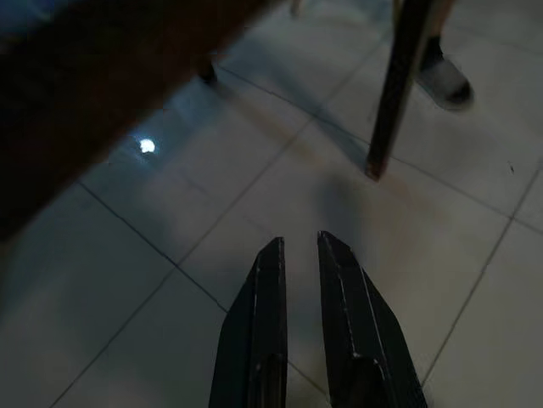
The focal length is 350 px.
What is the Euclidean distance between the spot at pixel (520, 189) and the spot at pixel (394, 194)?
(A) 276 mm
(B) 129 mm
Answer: (A) 276 mm
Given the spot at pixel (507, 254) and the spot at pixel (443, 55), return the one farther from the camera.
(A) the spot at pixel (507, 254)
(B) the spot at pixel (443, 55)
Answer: (B) the spot at pixel (443, 55)
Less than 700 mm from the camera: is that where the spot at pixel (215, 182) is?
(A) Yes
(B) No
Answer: (B) No
